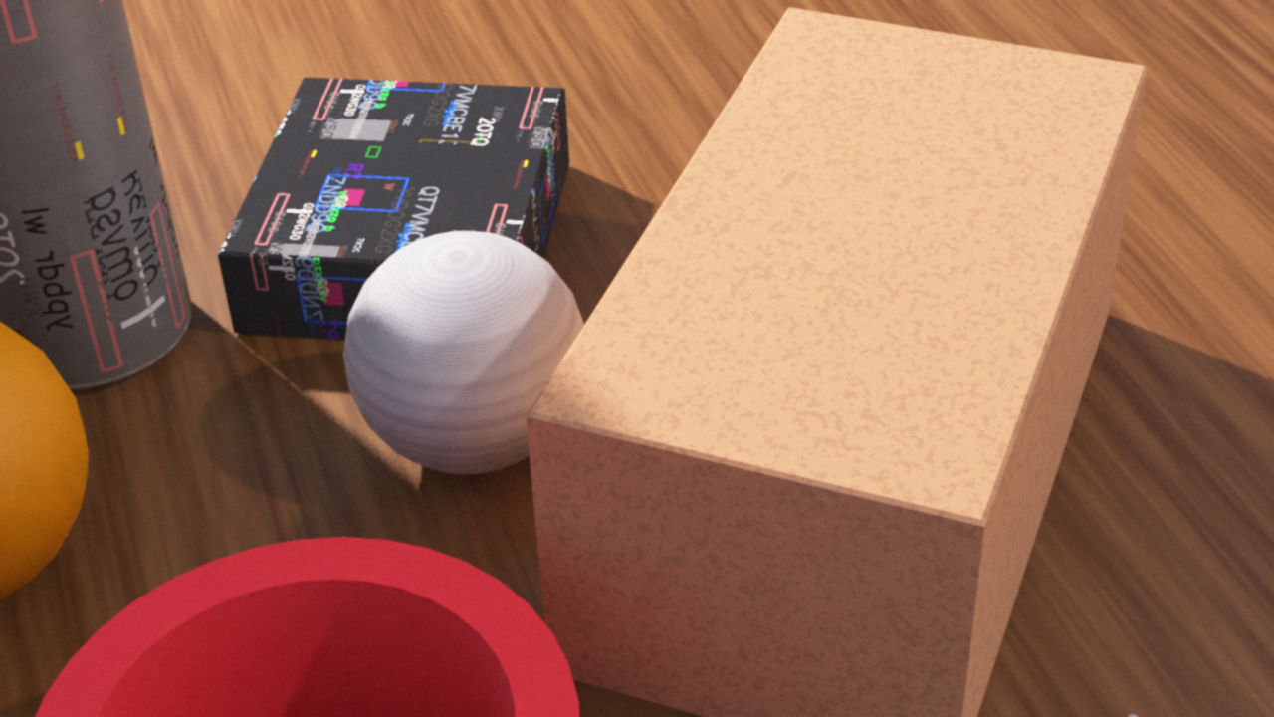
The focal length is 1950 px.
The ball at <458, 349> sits 16.9 in from the camera.
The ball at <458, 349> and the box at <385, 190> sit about 3.8 in from each other.
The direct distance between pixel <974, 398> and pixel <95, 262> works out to 8.7 in.
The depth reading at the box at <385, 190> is 20.1 in.
